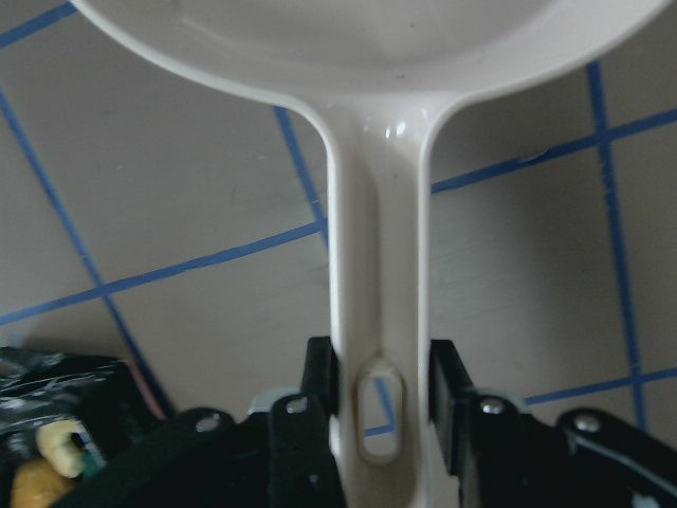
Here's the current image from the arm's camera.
Question: farther from camera: the spot at 496,262 or the spot at 213,458?
Options: the spot at 213,458 | the spot at 496,262
Answer: the spot at 496,262

Question: Looking at this photo, what's the depth of the spot at 70,141?
Options: 162.0 cm | 84.2 cm | 43.8 cm
Answer: 43.8 cm

Question: Give the depth of the spot at 203,266 relative to the camera.
Options: 28.9 cm | 45.8 cm
Answer: 45.8 cm

Question: does the spot at 548,360 sit further than 20 cm away from the lens
Options: Yes | No
Answer: Yes

Question: depth from camera for the spot at 89,23
Options: 40.1 cm | 64.0 cm | 102.3 cm
Answer: 40.1 cm

Question: What's the camera's distance to the spot at 39,222?
Options: 99.6 cm | 46.8 cm
Answer: 46.8 cm

Question: How far is the spot at 548,360 located from the spot at 70,141?
Options: 99.4 cm | 68.9 cm | 47.7 cm | 143.6 cm
Answer: 47.7 cm

